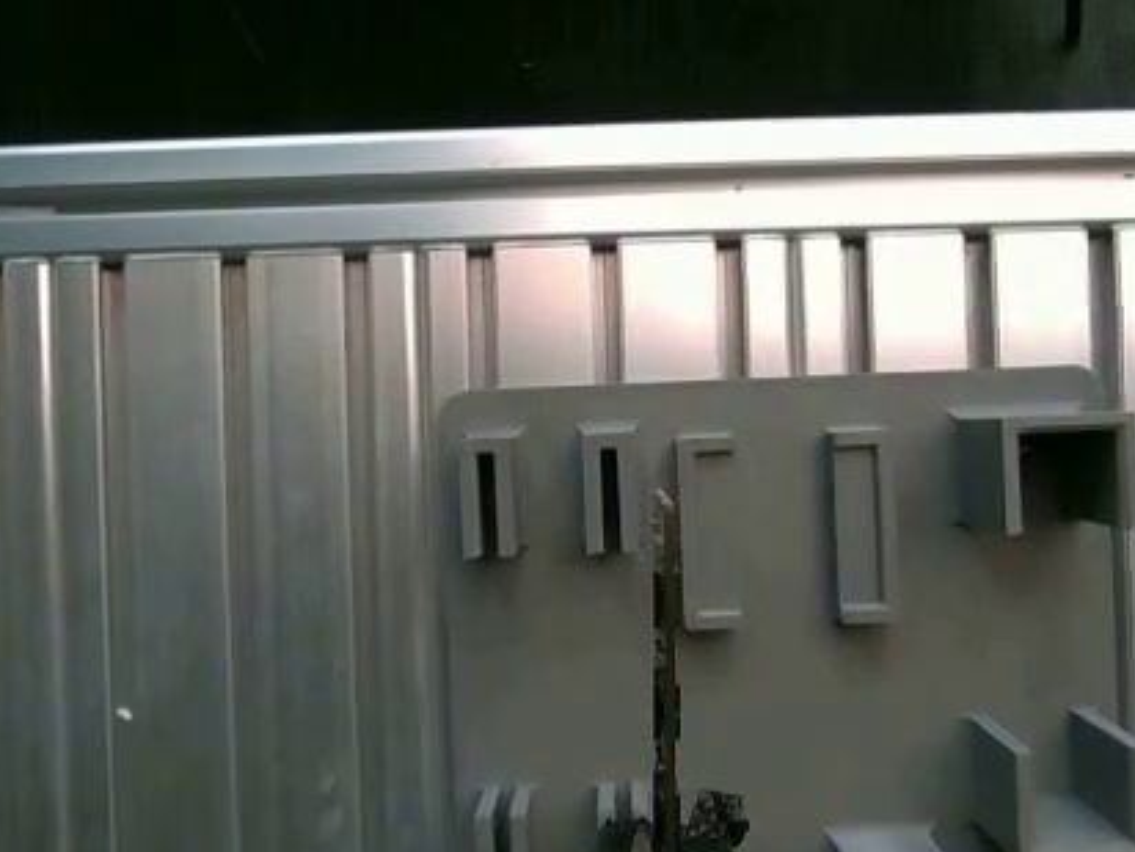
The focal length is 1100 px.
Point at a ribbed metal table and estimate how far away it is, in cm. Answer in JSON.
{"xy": [130, 563], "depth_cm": 34.7}
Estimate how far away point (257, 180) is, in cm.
34.6
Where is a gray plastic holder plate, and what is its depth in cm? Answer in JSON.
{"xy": [899, 698], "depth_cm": 33.8}
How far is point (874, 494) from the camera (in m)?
0.33
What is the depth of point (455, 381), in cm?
34.6
